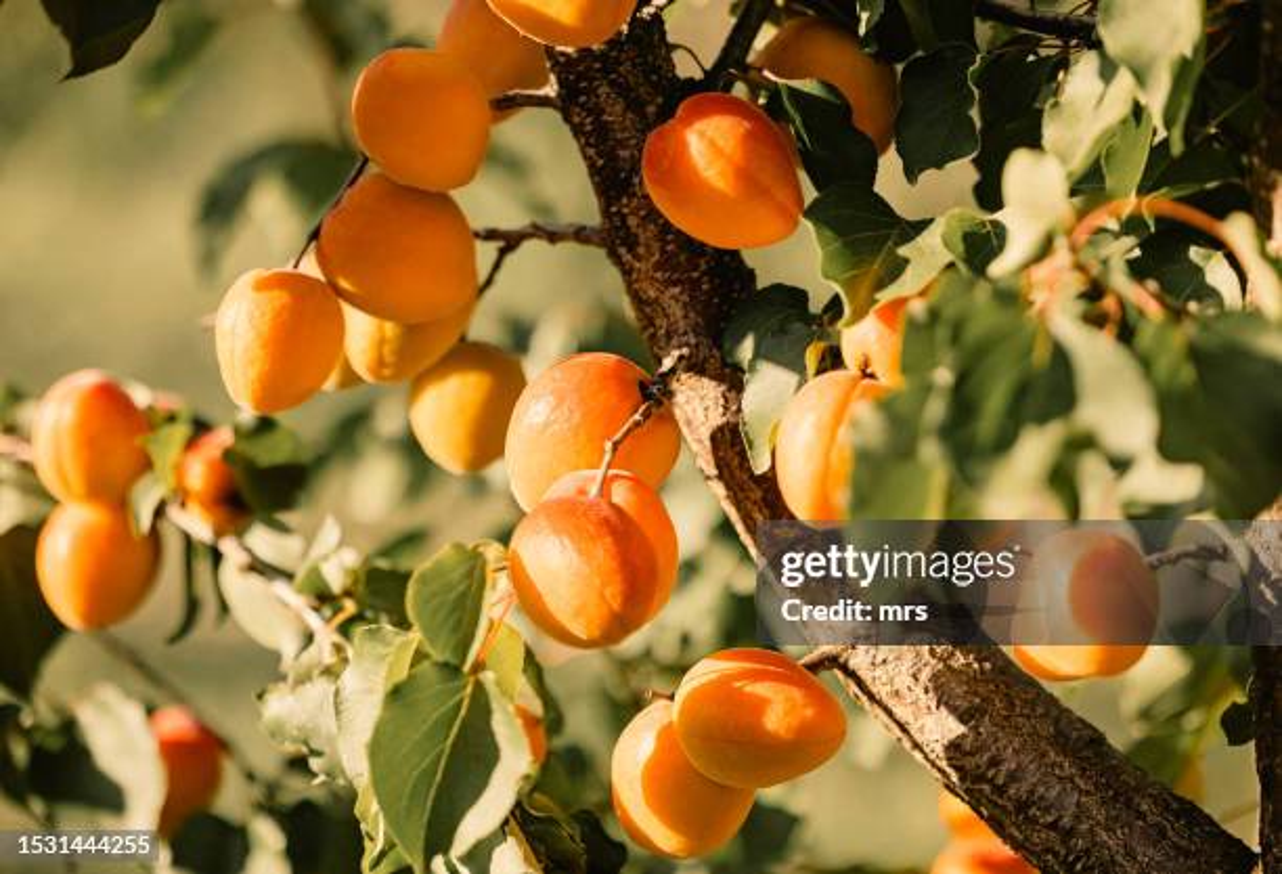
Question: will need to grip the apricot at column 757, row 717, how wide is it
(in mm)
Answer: I'd estimate 44 millimetres.

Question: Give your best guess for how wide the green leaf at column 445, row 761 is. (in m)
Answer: Just about 0.051 metres.

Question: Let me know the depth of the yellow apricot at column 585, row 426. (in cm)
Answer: I'd estimate 71.7 centimetres.

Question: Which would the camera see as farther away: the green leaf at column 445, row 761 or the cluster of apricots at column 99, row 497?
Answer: the cluster of apricots

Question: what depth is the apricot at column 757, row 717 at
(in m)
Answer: 0.682 metres or so.

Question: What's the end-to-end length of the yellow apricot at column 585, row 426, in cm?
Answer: Estimated 4.4 centimetres.

